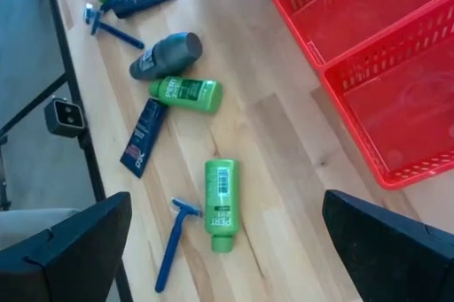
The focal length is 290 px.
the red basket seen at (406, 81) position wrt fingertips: Right by 171 millimeters, up by 31 millimeters and forward by 174 millimeters
